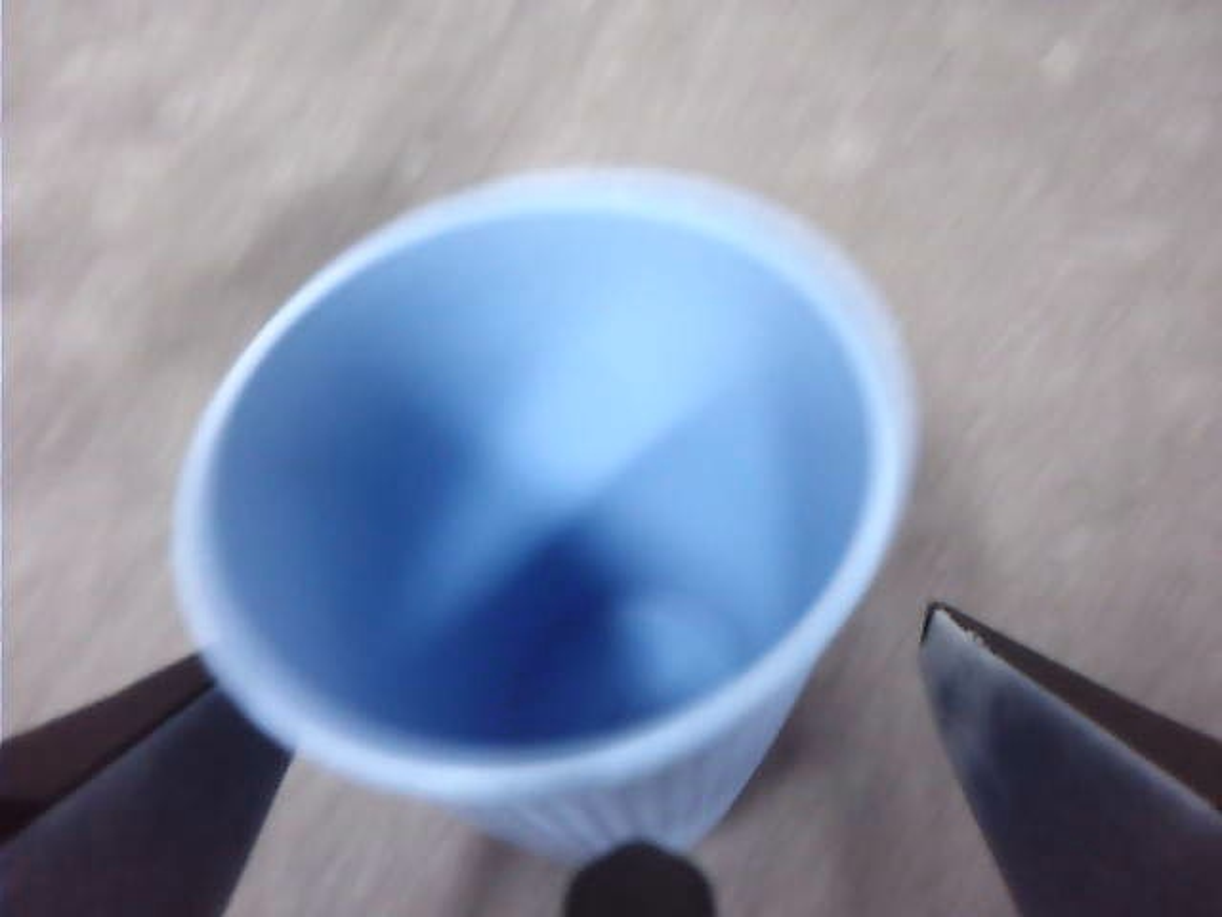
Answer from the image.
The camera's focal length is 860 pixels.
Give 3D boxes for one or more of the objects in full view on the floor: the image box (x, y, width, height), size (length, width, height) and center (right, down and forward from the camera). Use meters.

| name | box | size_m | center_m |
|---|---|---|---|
| blue plastic cup | [174, 170, 741, 690] | [0.216, 0.097, 0.108] | [0.018, -0.030, 0.177] |

